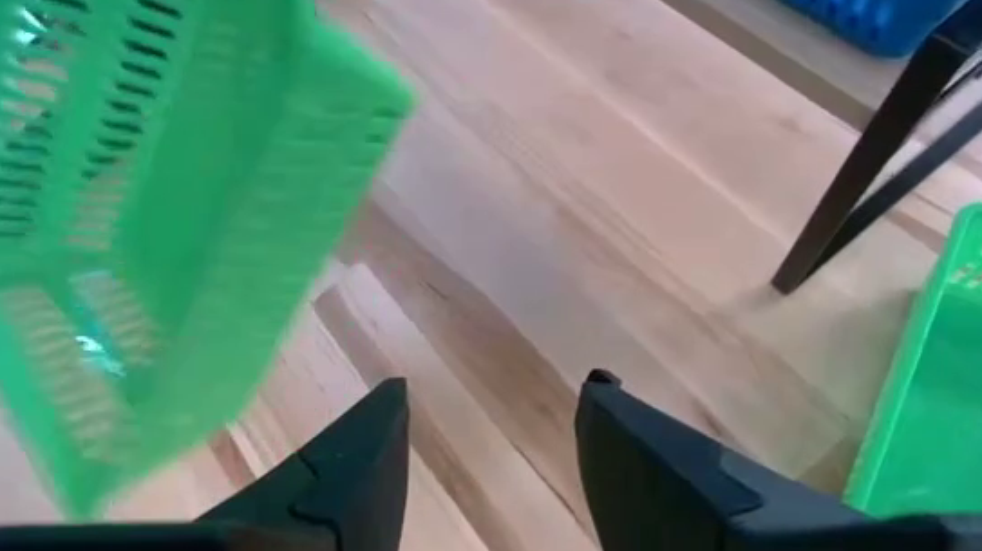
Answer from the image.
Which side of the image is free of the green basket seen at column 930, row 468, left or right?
Left
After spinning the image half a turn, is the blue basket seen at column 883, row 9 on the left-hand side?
Yes
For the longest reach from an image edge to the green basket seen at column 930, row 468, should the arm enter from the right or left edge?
Left
